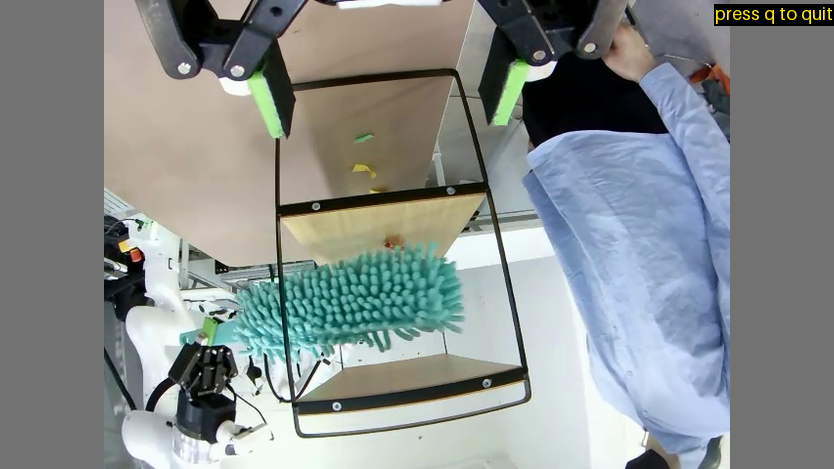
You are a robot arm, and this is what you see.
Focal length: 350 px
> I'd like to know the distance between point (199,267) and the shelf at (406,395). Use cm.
About 412.9 cm.
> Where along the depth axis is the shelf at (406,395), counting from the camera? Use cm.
About 27.3 cm.
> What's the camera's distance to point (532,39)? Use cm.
About 9.0 cm.
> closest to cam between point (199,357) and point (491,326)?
Point (199,357).
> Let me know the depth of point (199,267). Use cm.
About 354.4 cm.
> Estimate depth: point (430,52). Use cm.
About 35.0 cm.
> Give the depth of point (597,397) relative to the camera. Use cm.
About 165.5 cm.
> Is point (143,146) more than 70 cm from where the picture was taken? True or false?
False.
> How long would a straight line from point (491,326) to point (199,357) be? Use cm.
About 318.8 cm.
